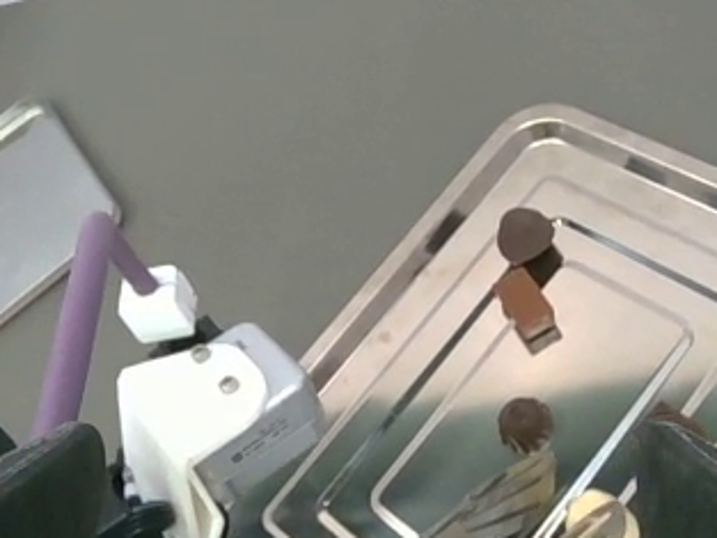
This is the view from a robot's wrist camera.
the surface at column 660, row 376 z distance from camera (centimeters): 45.4
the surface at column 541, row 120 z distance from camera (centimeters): 55.7
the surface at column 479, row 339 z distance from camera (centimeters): 50.1
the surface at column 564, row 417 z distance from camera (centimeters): 45.9
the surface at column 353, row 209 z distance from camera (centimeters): 58.2
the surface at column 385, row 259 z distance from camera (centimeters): 55.3
